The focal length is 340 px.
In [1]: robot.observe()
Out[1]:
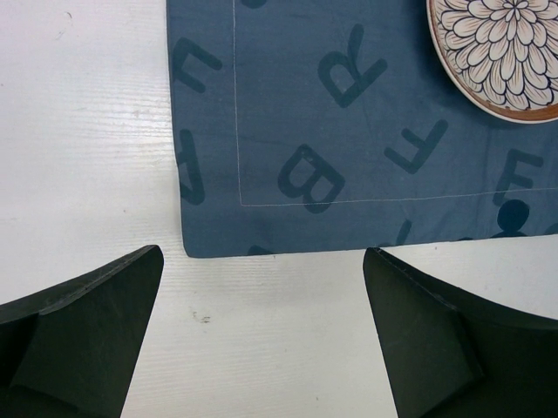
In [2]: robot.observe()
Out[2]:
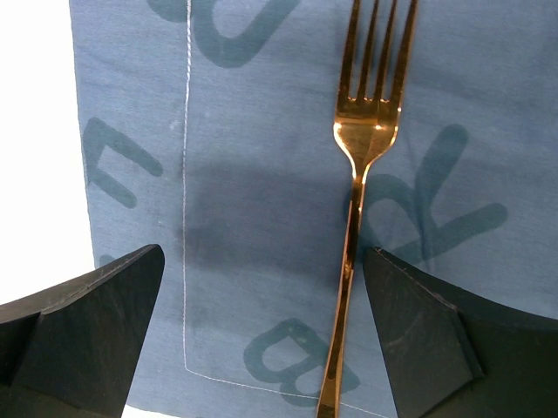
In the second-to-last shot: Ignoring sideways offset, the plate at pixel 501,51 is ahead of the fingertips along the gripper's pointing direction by 22.5 centimetres.
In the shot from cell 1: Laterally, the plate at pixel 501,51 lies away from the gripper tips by 20.8 centimetres right.
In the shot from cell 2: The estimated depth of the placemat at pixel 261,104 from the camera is 13.3 centimetres.
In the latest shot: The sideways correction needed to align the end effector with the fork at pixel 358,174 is 3.8 centimetres right.
